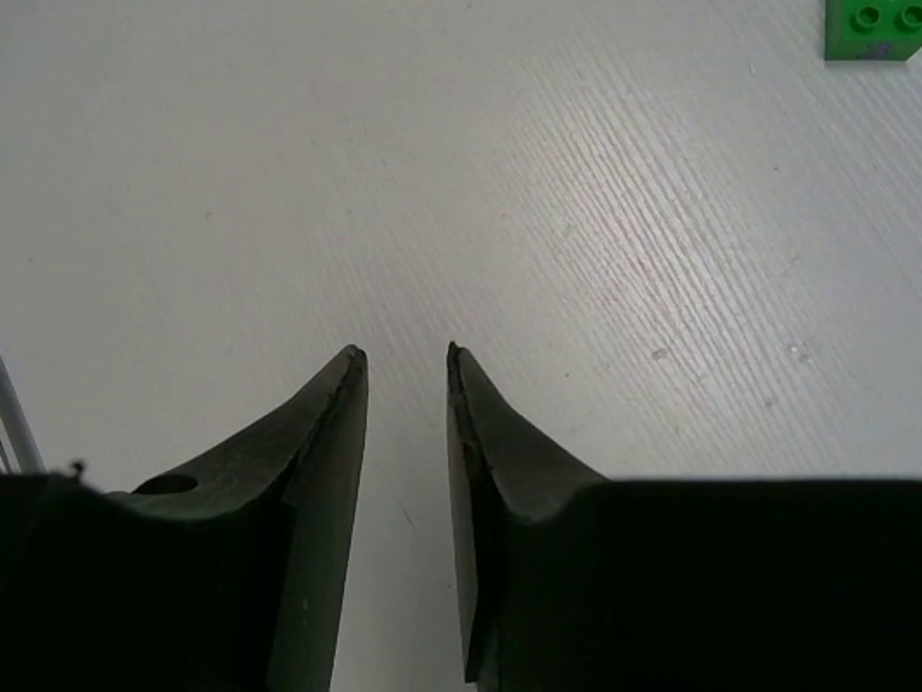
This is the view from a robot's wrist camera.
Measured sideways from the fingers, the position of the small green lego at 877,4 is 0.179 meters right.
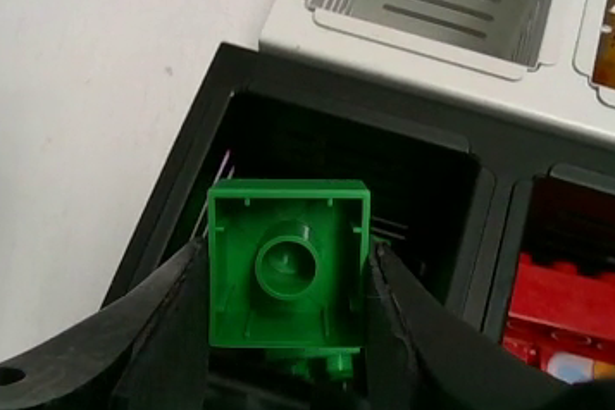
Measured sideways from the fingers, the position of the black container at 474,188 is 0.050 meters right.
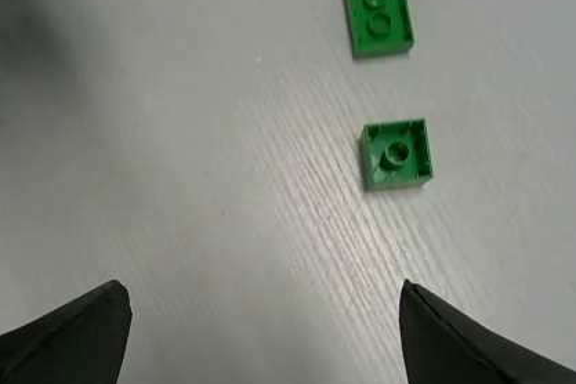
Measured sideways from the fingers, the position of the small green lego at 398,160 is 0.065 meters right.
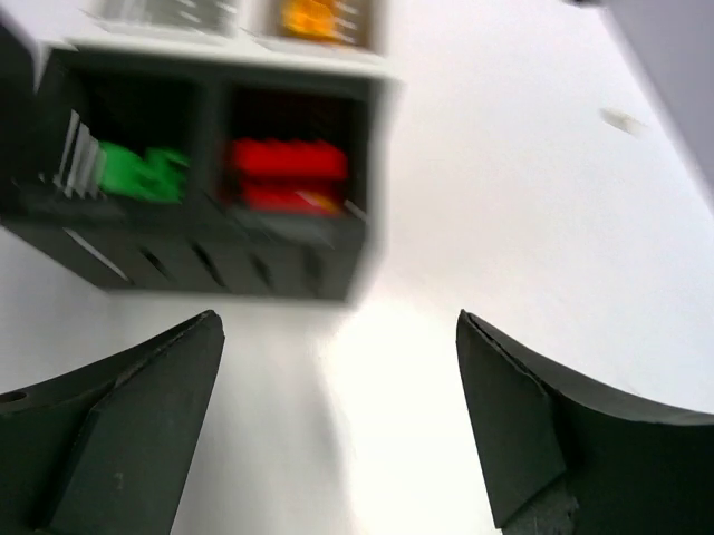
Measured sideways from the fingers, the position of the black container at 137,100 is 0.130 meters left.
